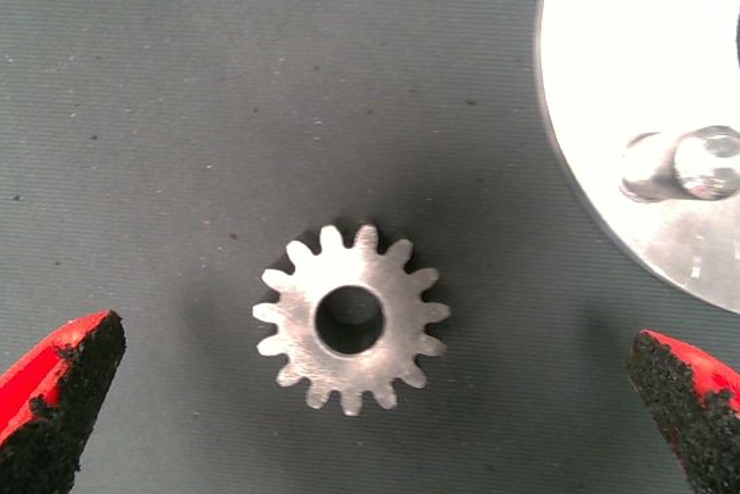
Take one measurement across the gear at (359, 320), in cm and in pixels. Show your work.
Actual size ≈ 3.7 cm
Edge pixels: (262, 320), (438, 320)
Size in pixels = 438 − 262 = 176 px
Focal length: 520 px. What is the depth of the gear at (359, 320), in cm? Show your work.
Depth = focal length × actual size / size in pixels = 520 × 3.7 / 176 = 10.9 cm
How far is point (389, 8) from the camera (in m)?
0.13
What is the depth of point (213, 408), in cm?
13.7
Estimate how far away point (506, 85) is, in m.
0.13
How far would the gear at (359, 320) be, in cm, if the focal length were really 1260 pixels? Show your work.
Depth = focal length × actual size / size in pixels = 1260 × 3.7 / 176 = 26.5 cm
